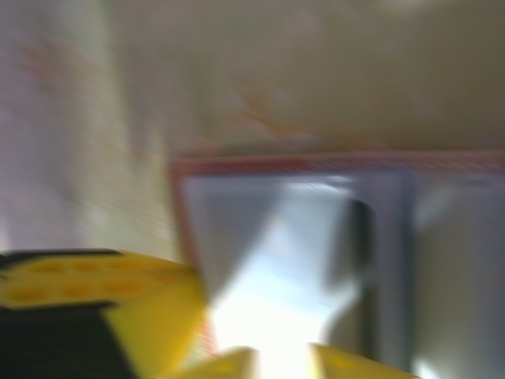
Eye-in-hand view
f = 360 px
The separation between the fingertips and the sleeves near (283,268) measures 2.5 cm.
